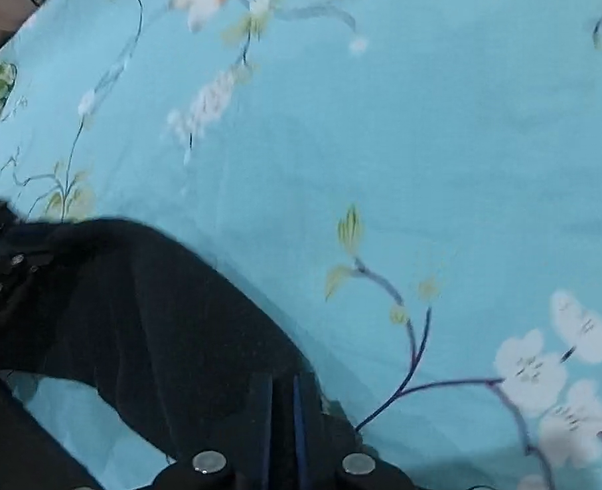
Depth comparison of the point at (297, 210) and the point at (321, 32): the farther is the point at (321, 32).
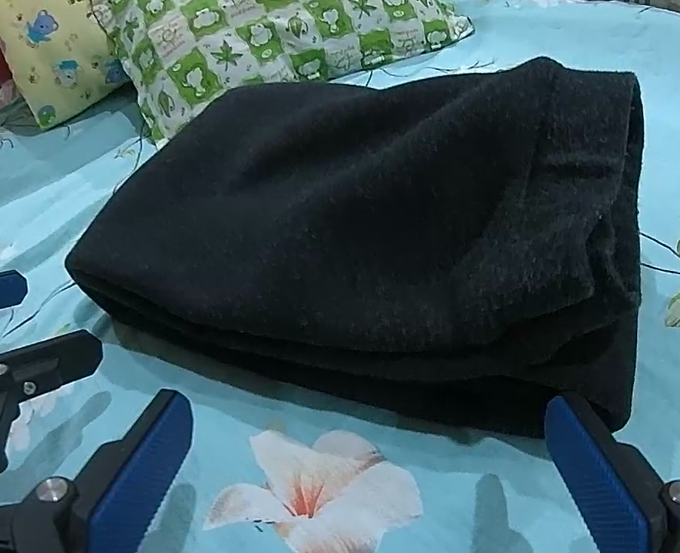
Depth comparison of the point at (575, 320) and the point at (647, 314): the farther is the point at (647, 314).
